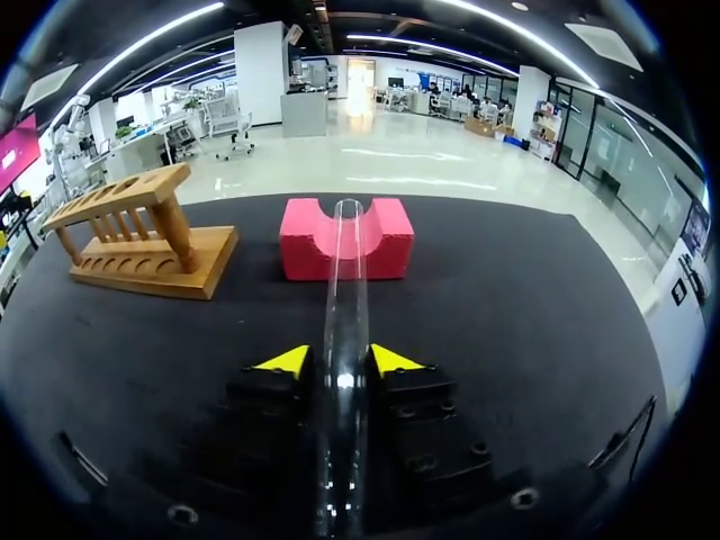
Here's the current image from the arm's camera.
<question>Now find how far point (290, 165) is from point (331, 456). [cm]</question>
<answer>270.0 cm.</answer>
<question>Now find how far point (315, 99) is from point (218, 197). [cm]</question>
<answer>223.4 cm.</answer>
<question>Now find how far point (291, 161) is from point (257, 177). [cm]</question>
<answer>51.7 cm.</answer>
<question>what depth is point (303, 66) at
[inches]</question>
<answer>164.9 in.</answer>
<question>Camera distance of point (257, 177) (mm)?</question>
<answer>2250 mm.</answer>
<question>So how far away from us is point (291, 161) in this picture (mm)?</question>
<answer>2559 mm.</answer>
